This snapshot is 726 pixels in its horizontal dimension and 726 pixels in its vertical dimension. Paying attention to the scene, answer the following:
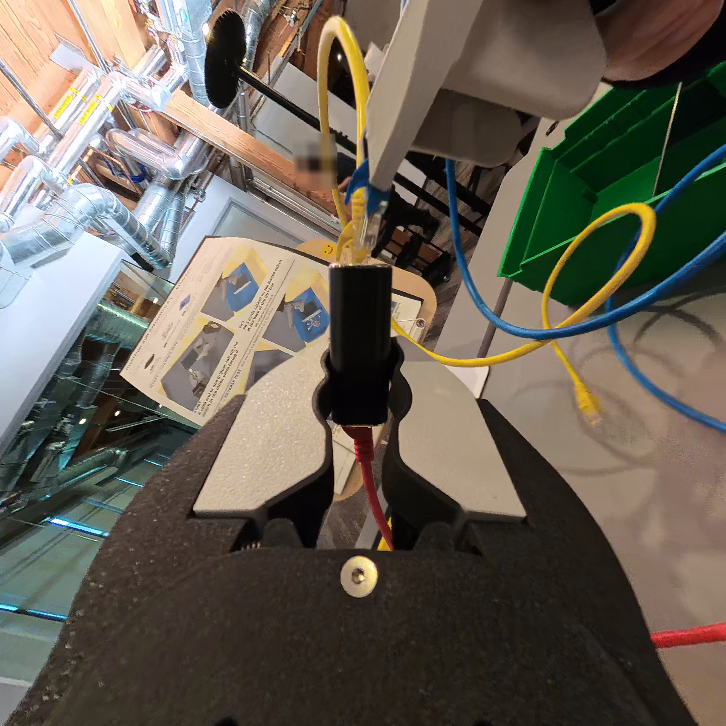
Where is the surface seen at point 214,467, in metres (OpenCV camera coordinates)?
(-0.035, 0.024, 0.071)

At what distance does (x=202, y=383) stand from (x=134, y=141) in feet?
11.093

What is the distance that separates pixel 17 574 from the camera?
315.9cm

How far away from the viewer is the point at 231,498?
0.212 ft

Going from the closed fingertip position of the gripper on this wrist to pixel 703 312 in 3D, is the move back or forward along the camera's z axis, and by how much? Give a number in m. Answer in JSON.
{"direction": "forward", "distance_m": 0.110}

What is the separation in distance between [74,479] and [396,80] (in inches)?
225.09

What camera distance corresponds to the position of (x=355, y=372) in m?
0.107

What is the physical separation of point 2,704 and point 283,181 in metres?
4.168

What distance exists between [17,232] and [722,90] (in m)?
3.135

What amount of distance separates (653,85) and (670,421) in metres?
0.234

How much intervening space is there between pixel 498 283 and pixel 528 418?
29.1cm

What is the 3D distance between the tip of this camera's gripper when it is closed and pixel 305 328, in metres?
0.309

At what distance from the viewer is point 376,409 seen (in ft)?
0.364

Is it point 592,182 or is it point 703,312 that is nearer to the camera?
point 703,312

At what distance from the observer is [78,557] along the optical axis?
368.8 centimetres

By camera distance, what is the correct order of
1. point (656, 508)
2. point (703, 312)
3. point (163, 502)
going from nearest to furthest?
point (163, 502), point (656, 508), point (703, 312)

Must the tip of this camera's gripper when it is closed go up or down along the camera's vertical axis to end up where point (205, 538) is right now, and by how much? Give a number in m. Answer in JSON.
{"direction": "down", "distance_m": 0.042}

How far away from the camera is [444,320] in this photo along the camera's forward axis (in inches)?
93.85

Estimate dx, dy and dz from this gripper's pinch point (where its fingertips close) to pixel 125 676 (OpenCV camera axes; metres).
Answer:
(-0.029, 0.049, -0.105)

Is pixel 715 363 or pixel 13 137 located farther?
pixel 13 137

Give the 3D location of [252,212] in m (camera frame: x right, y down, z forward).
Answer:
(-1.429, -1.946, 3.934)

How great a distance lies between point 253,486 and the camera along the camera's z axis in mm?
67

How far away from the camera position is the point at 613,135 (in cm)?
36.6

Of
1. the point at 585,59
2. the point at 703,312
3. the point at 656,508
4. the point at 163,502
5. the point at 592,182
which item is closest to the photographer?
the point at 163,502

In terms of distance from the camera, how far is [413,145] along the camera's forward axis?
0.398 feet

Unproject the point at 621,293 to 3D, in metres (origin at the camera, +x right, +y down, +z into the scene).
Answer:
(0.279, -0.074, 0.328)

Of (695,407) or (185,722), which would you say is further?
(695,407)
